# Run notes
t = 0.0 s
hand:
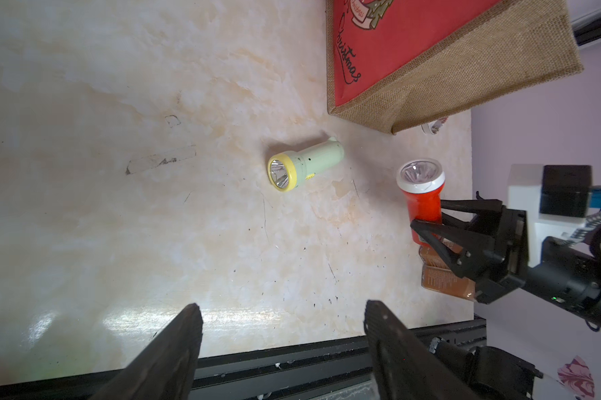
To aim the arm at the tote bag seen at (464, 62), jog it 9.2 in to the right and 3.7 in up.
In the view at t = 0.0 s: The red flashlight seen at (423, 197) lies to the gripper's right.
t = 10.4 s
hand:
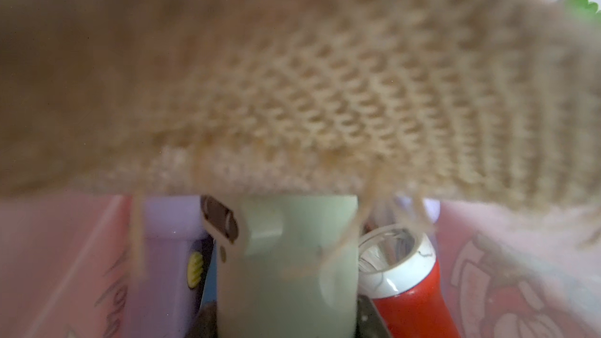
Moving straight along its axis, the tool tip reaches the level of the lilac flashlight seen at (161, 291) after 1.8 in.
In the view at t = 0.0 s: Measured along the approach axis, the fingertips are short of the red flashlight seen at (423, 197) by 6.5 in.
